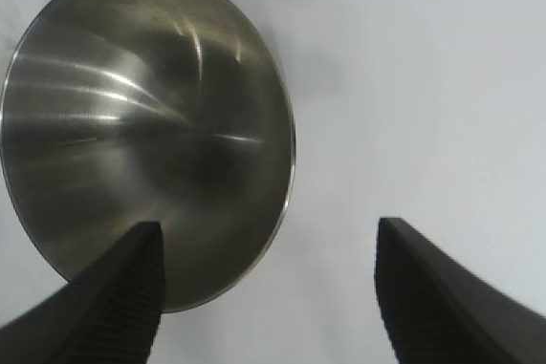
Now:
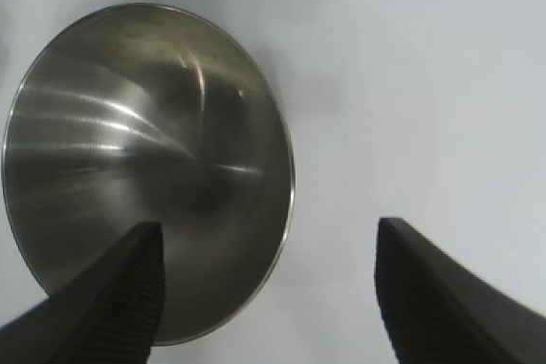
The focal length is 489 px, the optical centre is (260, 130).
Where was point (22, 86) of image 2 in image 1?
[16, 56]
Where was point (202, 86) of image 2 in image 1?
[199, 54]
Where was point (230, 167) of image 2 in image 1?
[231, 137]
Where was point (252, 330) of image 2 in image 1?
[254, 296]
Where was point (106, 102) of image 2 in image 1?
[102, 72]
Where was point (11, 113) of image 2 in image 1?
[6, 83]
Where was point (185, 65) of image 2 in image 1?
[181, 32]
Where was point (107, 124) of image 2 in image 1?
[104, 94]
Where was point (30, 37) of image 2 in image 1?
[22, 5]
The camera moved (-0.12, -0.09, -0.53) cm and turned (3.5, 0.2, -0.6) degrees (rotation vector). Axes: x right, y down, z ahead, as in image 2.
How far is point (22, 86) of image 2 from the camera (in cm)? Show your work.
In image 1: (16, 56)
Lens distortion: small
Corrected for the turn = (16, 56) rotated by (-3.5, -0.2, 0.6) degrees = (16, 84)
Parallax in x = 16 - 22 = -6 px, too small to triangulate
Estimated depth ~ 31.9 cm
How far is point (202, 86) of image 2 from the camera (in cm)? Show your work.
In image 1: (199, 54)
Lens distortion: small
Corrected for the turn = (199, 54) rotated by (-3.5, -0.2, 0.6) degrees = (198, 84)
Parallax in x = 198 - 202 = -4 px, too small to triangulate
Estimated depth ~ 36.3 cm
